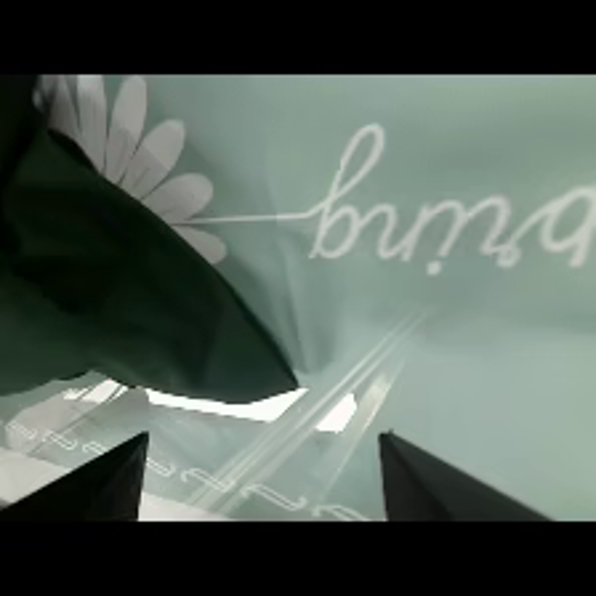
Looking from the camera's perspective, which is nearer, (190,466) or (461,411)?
(461,411)

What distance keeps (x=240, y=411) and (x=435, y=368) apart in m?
0.092

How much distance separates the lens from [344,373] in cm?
21.3

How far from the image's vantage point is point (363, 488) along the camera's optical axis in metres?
0.233

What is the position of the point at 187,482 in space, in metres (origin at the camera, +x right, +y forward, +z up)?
(-0.035, 0.302, -0.075)

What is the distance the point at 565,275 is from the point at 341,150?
69mm

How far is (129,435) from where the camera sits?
1.026ft

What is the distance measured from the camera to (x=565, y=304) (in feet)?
0.526

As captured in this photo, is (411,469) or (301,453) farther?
(301,453)

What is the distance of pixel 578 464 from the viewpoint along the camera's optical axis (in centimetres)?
17.8

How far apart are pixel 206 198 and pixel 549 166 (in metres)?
0.110

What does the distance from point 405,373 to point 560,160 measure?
0.261 feet

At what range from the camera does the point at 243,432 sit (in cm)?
25.9

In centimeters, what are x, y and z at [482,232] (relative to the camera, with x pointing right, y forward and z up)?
(6.0, 16.4, 2.6)

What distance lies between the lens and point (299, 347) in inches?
8.65

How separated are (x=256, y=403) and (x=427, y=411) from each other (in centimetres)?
7.3

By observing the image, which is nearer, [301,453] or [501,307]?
[501,307]

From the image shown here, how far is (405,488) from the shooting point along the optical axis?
0.171 m

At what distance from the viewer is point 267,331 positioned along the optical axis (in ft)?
0.739

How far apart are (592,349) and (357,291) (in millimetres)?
68

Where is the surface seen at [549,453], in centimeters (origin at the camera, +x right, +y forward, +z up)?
(8.7, 18.2, -3.7)
